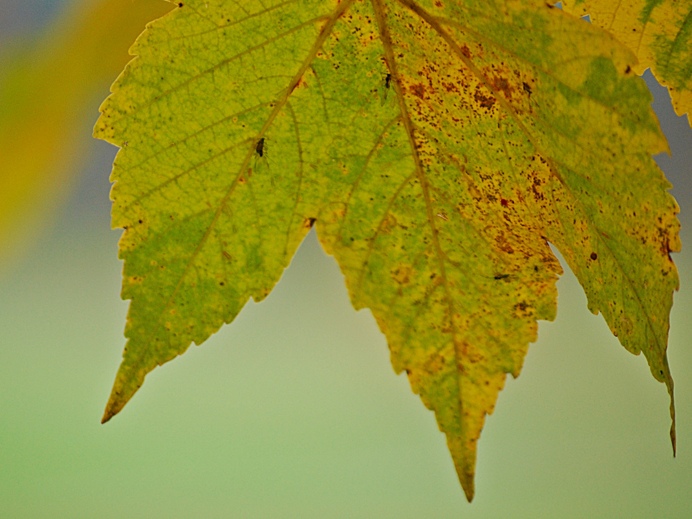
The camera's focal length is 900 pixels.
more distant: the maple leaf at (381, 152) or the spot at (583, 76) - the maple leaf at (381, 152)
the spot at (540, 185) camera distance - 6.6 inches
camera-to-spot at (654, 195) distance - 5.9 inches
depth reading for the spot at (482, 186) - 6.9 inches
d(the spot at (654, 195), the maple leaf at (381, 152)) - 2.0 inches
